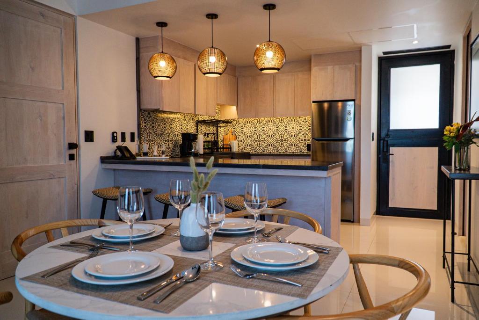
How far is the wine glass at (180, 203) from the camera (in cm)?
139.6
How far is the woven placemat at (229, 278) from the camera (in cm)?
104.5
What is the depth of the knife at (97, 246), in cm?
135.4
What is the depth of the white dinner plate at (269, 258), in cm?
114.2
